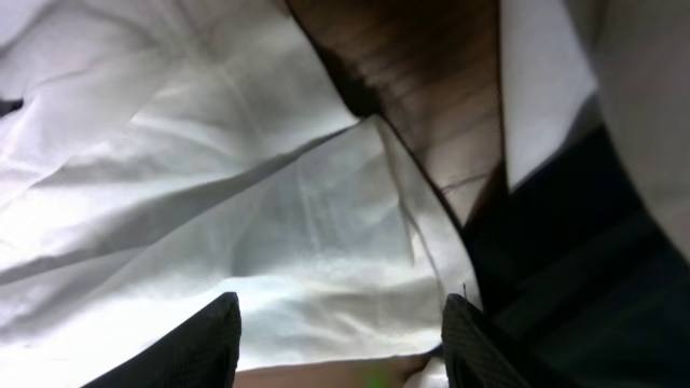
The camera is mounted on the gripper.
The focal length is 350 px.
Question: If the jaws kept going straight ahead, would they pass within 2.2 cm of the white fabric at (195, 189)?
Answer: no

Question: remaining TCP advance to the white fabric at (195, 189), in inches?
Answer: About 1.3 in.

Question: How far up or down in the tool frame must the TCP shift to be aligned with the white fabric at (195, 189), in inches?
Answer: Up 1.0 in.

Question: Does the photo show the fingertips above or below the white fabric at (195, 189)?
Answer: Below.

